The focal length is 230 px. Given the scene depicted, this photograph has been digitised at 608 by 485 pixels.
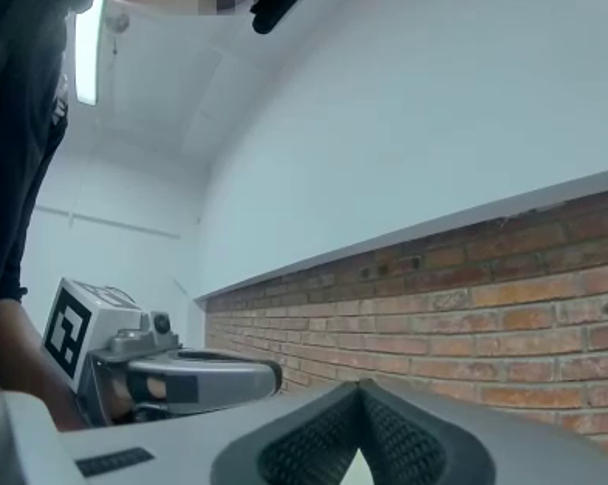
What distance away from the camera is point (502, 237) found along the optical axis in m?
0.42

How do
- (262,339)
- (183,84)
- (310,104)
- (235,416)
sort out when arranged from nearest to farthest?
(235,416)
(310,104)
(262,339)
(183,84)

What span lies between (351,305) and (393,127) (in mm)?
585

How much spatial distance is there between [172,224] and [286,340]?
232.9cm

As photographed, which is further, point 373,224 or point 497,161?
point 373,224

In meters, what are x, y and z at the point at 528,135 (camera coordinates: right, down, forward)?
(0.409, -0.223, 0.300)

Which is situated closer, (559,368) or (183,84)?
(559,368)

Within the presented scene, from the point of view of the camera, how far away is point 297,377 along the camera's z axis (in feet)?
3.14

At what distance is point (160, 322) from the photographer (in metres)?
0.19

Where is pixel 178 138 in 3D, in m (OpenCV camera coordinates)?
(-1.534, -1.256, 2.674)

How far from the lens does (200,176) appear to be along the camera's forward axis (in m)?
3.07

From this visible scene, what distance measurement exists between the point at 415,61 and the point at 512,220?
1.843 ft

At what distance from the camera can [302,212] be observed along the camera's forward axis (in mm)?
887

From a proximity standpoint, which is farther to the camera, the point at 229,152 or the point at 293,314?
the point at 229,152

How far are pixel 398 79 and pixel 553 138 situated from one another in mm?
501

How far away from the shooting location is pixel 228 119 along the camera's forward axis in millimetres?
2397

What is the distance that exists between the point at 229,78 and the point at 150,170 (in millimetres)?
1550

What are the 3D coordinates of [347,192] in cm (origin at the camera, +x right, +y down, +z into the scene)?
(12.8, -15.5, 69.9)

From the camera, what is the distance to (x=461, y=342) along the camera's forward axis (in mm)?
445

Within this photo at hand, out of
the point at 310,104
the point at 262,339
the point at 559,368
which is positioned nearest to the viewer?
the point at 559,368

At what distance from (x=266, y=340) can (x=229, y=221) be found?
0.88 metres

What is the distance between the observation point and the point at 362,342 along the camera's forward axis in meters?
0.70

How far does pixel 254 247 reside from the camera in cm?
120.5
